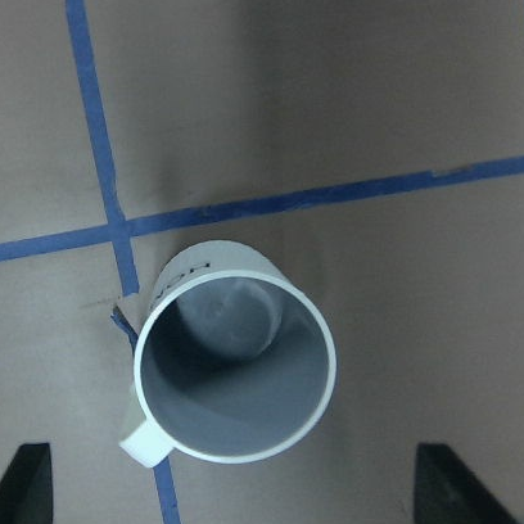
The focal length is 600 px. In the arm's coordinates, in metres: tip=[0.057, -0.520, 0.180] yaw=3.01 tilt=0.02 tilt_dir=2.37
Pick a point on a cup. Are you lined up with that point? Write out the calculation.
Cup: pixel (235, 357)
Going straight down, the gripper lands at: (203, 306)
Gap right in the image ≈ 0.018 m
Gap up in the image ≈ -0.031 m
Image right, in the arm's axes = (cos(yaw), sin(yaw)) = (cos(3.01), sin(3.01)) = (-0.991, 0.131)
Image up, in the arm's axes = (-sin(yaw), cos(yaw)) = (-0.131, -0.991)
Move = gap right · image right + gap up · image up = 0.018 · (-0.991, 0.131) + (-0.031) · (-0.131, -0.991) = (-0.014, 0.033) m
New position = tip + move = (0.057, -0.520) + (-0.014, 0.033) = (0.043, -0.487) m
Length of the move = √((-0.014)² + 0.033²) = 0.036 m
Lined up (within 0.02 m)? 0.036 ≥ 0.02, so no
